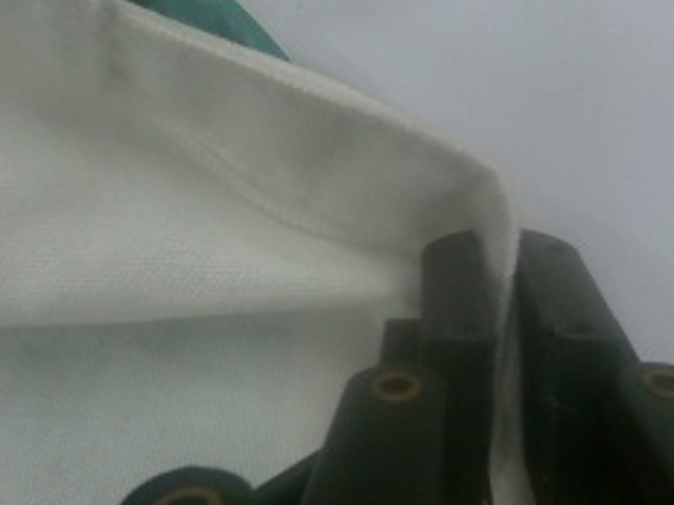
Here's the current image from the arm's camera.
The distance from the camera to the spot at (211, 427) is 0.129 meters.
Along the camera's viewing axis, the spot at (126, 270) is 0.127 meters out.
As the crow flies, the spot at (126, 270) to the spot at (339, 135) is 0.048 meters.
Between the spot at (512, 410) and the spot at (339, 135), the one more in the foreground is the spot at (512, 410).
